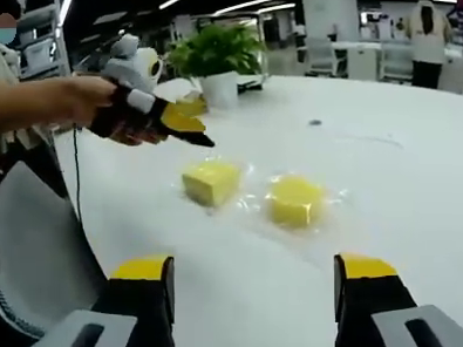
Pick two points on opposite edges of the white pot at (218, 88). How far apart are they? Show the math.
True span ≈ 13.5 cm
Opposite edges: (202, 90), (237, 90)
Span in pixels = 237 − 202 = 35 px
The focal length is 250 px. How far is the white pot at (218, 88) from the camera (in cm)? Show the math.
Distance from the camera = focal length × true span / span in pixels = 250 × 13.5 / 35 = 96.4 cm
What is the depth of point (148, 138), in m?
0.333
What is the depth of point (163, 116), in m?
0.287
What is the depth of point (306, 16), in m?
5.099
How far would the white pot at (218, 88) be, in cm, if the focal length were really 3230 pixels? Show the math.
Distance from the camera = focal length × true span / span in pixels = 3230 × 13.5 / 35 = 1245.9 cm
